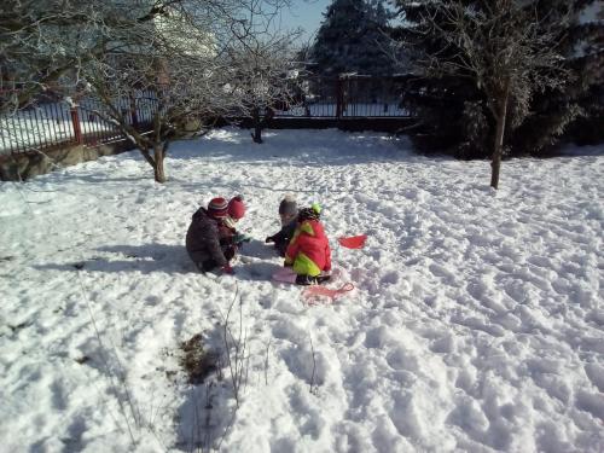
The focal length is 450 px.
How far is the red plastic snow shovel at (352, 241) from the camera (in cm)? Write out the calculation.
Endpoints: (338, 242), (366, 238)
Physical size ≈ 34.9 cm
Apparent size = √((366 − 338)² + (242 − 238)²) = 28 px
Depth = focal length × physical size / apparent size = 450 × 34.9 / 28 = 560.9 cm
